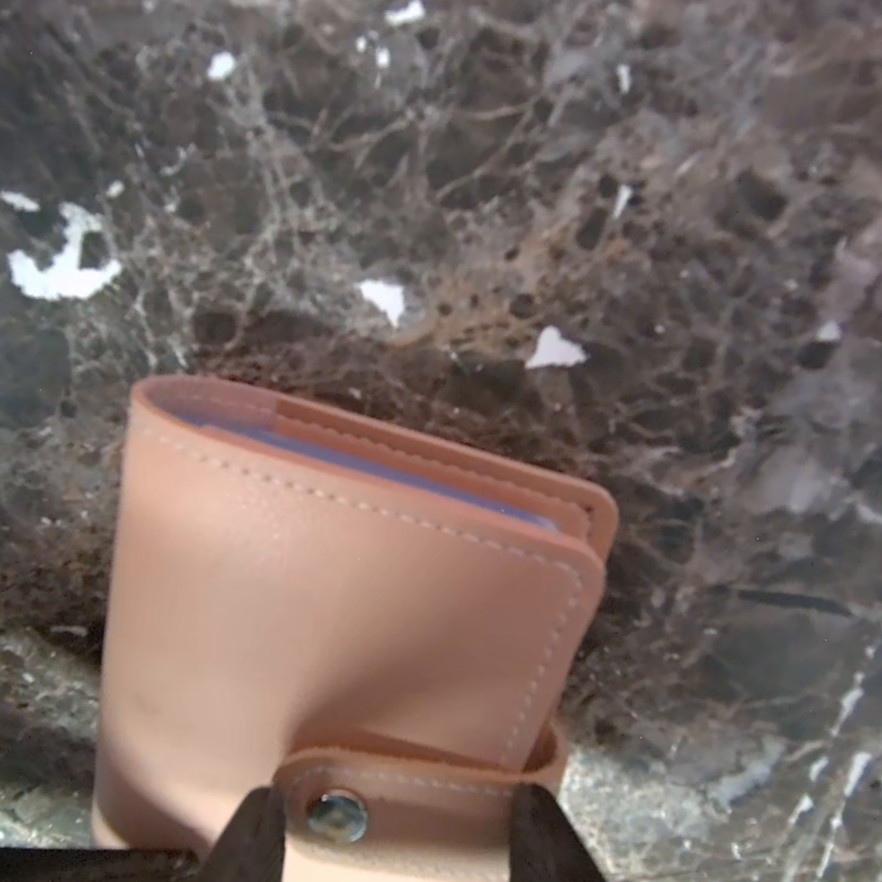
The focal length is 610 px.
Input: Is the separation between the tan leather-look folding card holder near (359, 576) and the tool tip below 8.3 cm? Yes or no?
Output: Yes.
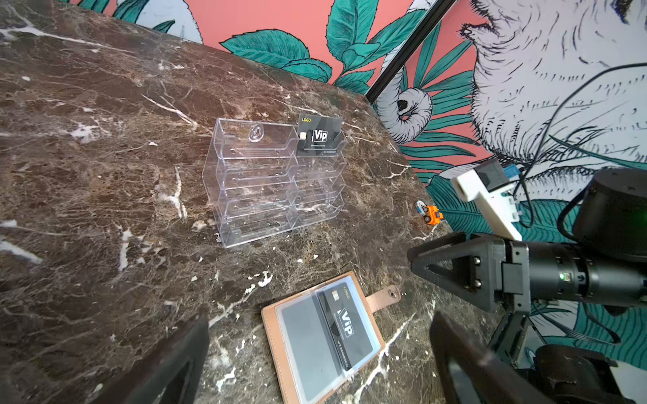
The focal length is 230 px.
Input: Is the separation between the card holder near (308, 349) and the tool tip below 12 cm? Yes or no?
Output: No.
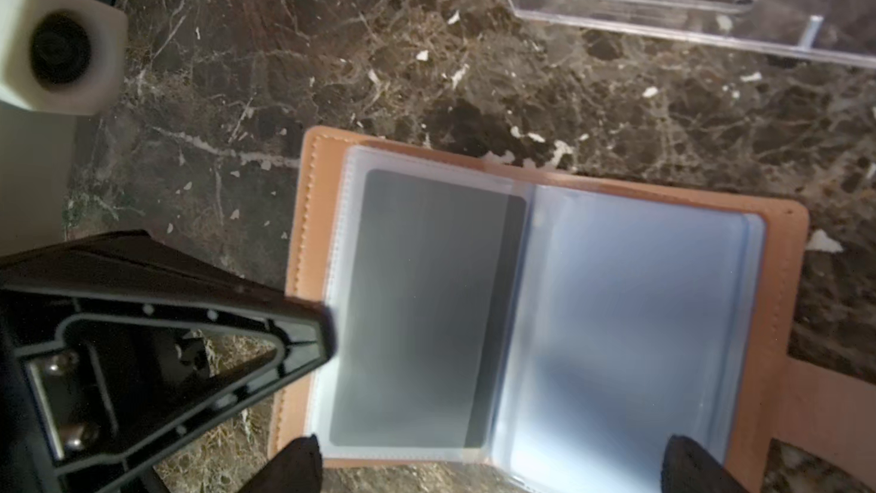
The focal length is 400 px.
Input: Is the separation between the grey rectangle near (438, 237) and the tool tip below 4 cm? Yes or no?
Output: No.
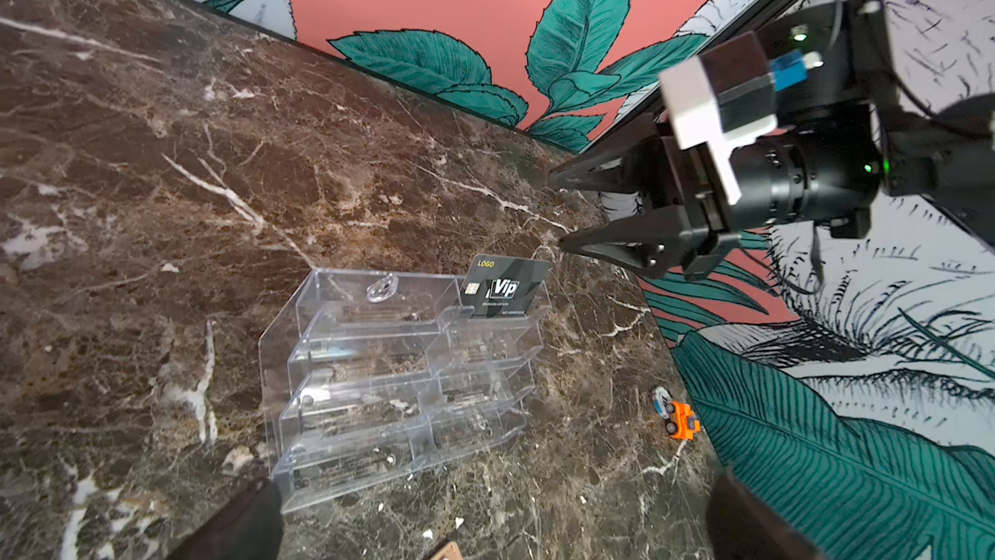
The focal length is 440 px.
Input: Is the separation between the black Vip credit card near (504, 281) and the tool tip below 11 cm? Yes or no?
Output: No.
